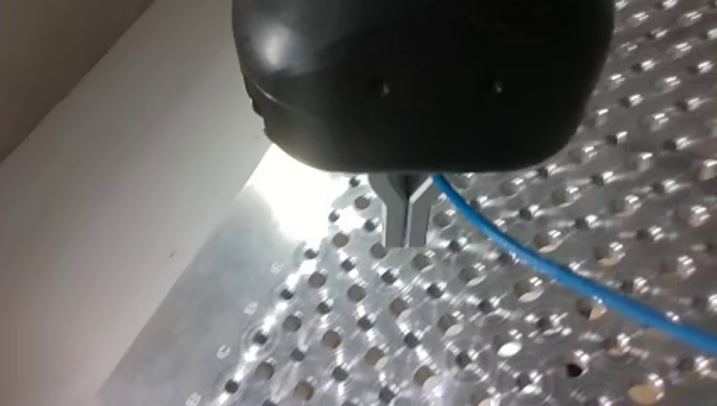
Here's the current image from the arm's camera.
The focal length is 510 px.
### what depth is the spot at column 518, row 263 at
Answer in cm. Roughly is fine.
It's roughly 18 centimetres from the lens.

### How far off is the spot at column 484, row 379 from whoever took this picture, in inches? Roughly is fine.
6 inches.

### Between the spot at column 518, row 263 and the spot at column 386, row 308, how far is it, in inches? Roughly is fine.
Roughly 2 inches in a straight line.

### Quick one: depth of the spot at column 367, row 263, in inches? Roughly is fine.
It's 8 inches away.

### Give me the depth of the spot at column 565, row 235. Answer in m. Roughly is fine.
Depth: 0.18 metres.

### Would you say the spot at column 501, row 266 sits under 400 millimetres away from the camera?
yes

